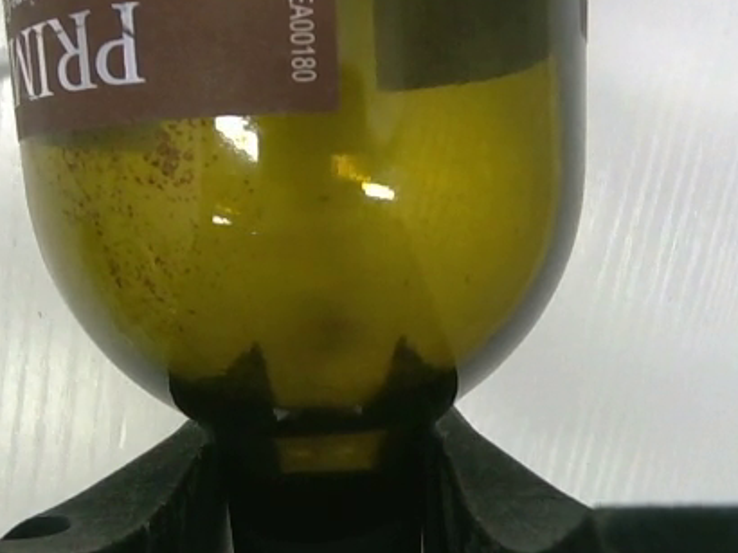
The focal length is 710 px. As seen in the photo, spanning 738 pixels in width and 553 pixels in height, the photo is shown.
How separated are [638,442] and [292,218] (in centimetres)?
15.4

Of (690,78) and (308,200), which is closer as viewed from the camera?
(308,200)

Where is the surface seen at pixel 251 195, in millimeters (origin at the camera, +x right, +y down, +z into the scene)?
(-13, -9, 78)

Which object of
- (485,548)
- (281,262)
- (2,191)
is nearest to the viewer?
(485,548)

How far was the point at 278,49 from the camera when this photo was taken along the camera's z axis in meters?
0.072

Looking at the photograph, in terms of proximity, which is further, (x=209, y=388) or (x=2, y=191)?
(x=2, y=191)

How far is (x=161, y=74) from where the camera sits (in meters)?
0.074

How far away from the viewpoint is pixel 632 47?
17.6 centimetres

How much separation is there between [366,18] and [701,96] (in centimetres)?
13.8

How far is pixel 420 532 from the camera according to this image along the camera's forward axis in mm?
110

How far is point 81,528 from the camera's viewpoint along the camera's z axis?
71 mm

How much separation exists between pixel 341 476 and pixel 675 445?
0.139 meters

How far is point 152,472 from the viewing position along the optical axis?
9.2 centimetres

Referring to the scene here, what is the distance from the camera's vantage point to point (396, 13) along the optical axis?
2.95 inches

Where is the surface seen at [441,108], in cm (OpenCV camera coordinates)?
(0.8, -1.8, 7.9)

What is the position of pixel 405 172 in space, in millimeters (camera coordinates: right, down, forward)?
(4, -12, 80)

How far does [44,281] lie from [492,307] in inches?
4.68

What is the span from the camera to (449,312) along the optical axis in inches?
3.40

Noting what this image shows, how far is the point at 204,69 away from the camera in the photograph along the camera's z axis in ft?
0.240

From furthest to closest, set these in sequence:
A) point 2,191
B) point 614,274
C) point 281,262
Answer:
point 614,274, point 2,191, point 281,262

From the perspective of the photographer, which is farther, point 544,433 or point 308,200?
point 544,433

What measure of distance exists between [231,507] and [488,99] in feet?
0.224
